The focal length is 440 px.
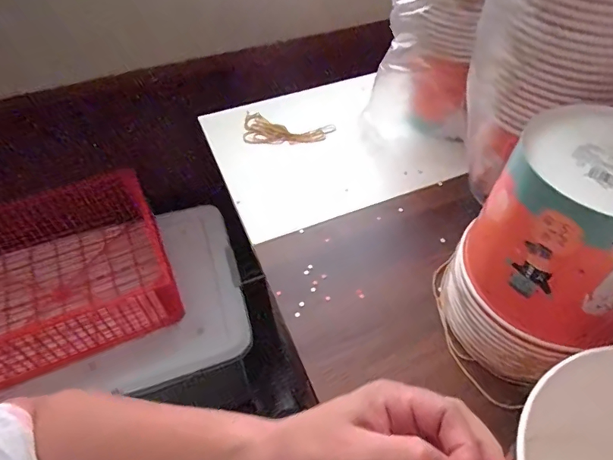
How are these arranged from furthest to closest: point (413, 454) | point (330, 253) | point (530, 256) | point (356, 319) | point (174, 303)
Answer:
point (174, 303)
point (330, 253)
point (356, 319)
point (530, 256)
point (413, 454)

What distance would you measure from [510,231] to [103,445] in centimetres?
31.7

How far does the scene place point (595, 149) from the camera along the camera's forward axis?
319 mm

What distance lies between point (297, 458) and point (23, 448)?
0.178m

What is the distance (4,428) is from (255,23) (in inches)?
36.32

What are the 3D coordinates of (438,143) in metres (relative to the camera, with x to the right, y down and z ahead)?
(0.188, -0.123, 0.618)

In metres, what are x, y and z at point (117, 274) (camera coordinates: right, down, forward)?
(-0.430, 0.102, 1.043)

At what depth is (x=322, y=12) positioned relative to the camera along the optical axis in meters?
1.026

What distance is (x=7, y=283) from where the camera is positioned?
0.998m

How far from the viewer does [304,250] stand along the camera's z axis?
1.690 feet

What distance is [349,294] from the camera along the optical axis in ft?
1.557

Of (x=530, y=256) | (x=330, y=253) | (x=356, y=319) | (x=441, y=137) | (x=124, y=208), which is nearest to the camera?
(x=530, y=256)

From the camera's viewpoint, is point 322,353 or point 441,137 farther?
point 441,137

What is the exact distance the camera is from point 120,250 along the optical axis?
1059 millimetres

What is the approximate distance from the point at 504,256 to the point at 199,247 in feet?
3.027

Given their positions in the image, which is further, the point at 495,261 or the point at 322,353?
the point at 322,353

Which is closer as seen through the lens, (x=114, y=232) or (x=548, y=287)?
(x=548, y=287)

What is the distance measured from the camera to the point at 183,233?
45.53 inches

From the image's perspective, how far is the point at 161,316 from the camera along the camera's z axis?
0.962m

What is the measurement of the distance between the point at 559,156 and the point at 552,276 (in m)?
0.089

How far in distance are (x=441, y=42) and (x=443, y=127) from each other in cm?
13.4

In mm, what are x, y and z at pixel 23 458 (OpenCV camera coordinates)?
(-171, 139, 282)

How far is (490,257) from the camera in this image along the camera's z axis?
349mm
